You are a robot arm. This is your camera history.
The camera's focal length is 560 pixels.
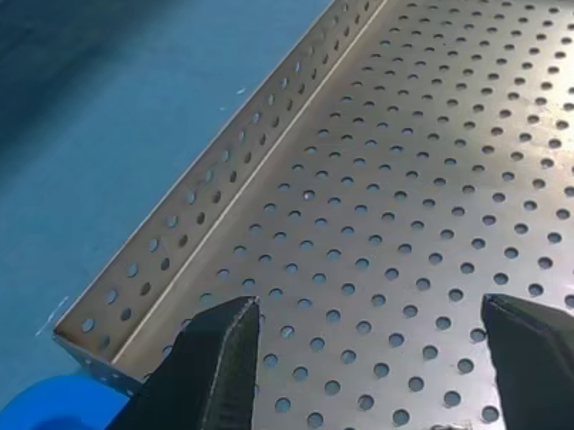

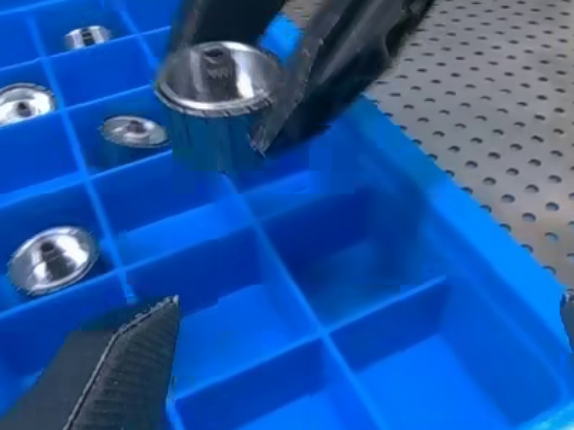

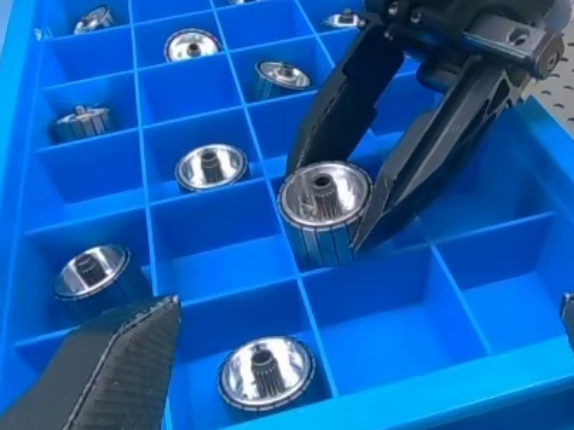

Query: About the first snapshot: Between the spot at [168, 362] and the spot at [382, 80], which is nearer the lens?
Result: The spot at [168, 362].
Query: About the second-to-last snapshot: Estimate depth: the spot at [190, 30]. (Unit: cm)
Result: ~17.9 centimeters.
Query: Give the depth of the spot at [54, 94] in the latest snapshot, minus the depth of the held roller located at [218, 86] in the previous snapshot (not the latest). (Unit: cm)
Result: 13.3 centimeters.
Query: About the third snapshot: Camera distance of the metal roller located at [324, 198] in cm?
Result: ~21.5 centimeters.
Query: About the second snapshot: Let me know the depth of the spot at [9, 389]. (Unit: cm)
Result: ~19.3 centimeters.
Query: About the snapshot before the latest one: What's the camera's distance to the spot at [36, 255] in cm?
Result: ~22.6 centimeters.
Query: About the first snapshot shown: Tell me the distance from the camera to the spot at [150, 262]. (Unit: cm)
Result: ~25.5 centimeters.
